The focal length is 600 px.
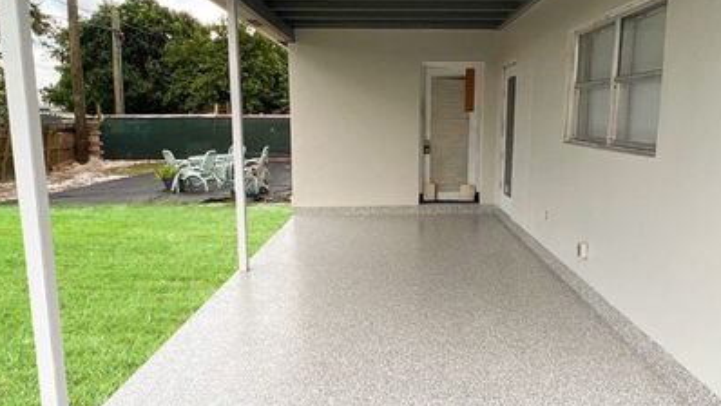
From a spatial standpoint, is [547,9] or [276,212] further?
[276,212]

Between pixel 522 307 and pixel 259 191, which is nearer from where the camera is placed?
pixel 522 307

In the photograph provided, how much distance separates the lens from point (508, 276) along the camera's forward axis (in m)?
5.02

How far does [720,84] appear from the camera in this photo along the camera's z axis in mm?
2637

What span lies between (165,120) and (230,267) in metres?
14.2

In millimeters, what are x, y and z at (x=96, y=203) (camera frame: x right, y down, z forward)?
(-4462, 30, 10404)

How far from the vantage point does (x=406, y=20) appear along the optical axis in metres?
7.41

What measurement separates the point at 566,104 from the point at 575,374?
2677 mm

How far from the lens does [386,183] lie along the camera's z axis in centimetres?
841

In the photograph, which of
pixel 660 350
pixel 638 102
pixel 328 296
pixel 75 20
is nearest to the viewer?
pixel 660 350

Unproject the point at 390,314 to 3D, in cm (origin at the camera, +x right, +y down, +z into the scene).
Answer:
(21, 77, 408)

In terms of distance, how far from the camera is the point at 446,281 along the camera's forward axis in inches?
192

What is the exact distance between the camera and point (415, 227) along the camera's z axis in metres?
7.31

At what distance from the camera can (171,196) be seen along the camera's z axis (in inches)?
440

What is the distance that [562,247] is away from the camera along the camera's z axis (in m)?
5.08

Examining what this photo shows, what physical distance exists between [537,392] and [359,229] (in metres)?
4.54

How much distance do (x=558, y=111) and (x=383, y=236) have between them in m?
2.47

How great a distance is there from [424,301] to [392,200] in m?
4.17

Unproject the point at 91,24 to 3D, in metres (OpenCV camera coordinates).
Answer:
(-11.46, -7.59, 26.55)

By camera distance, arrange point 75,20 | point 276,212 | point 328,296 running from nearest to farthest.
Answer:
point 328,296
point 276,212
point 75,20

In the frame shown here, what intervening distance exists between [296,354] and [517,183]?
4303mm

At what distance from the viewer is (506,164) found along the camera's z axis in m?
7.73

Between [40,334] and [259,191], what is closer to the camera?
[40,334]
